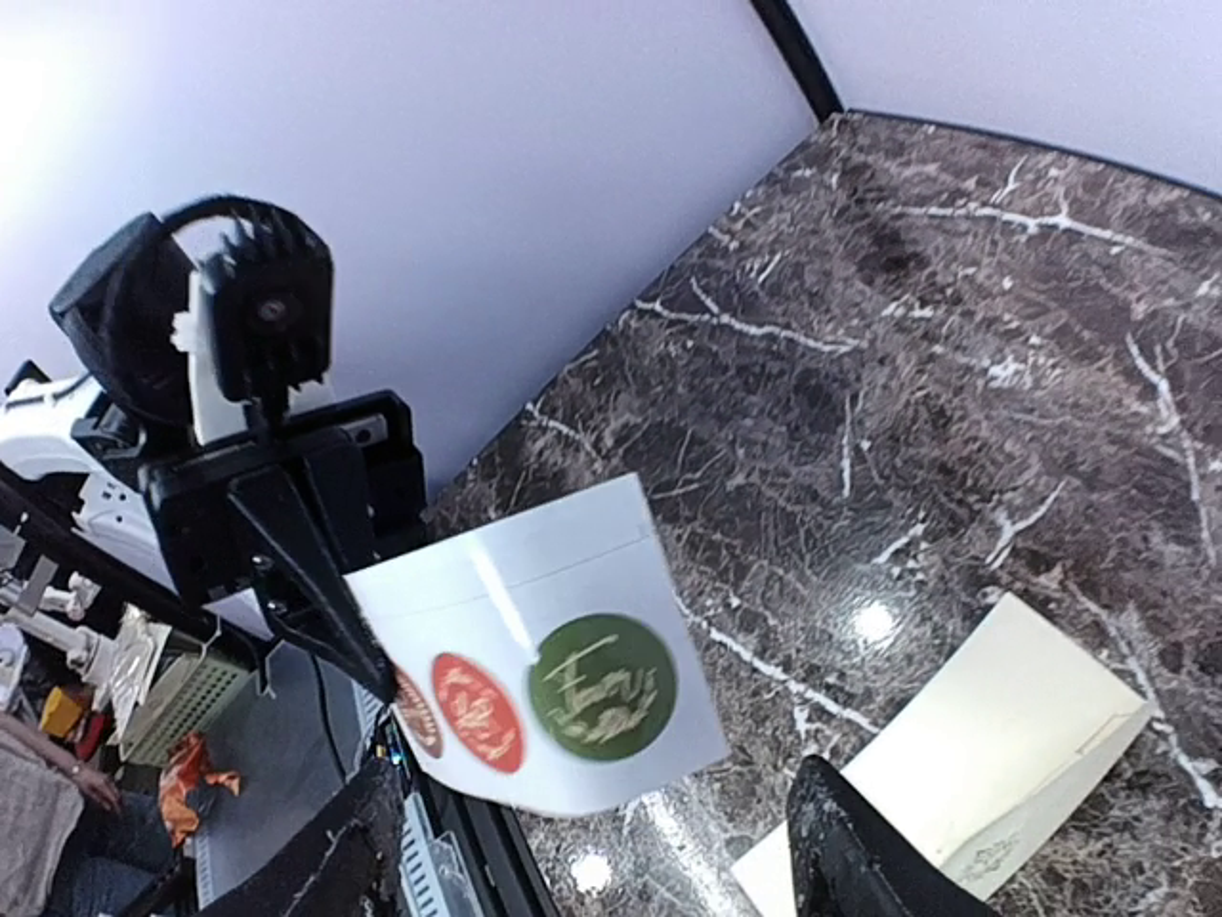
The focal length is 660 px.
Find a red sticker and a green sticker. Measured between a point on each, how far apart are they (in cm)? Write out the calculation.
Red sticker: at (478, 707), depth ≈ 14.2 cm
Green sticker: at (604, 688), depth ≈ 13.1 cm
Offset across the image ≈ 3.0 cm
Depth offset = 14.2 - 13.1 = 1.1 cm
Distance = √(offset across the image² + depth offset²) = √(3.0² + 1.1²) = 3.2 cm
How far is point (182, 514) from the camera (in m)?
0.179
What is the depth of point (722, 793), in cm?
34.7
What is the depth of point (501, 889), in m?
0.386
